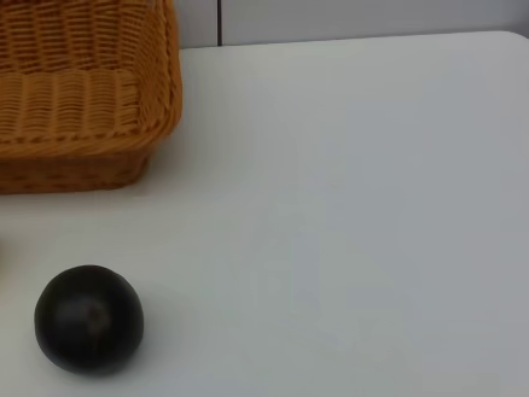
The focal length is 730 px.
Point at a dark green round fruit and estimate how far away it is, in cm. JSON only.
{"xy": [87, 308], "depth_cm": 40.3}
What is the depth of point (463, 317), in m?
0.45
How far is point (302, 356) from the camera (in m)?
0.44
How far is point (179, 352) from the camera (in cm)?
44.7
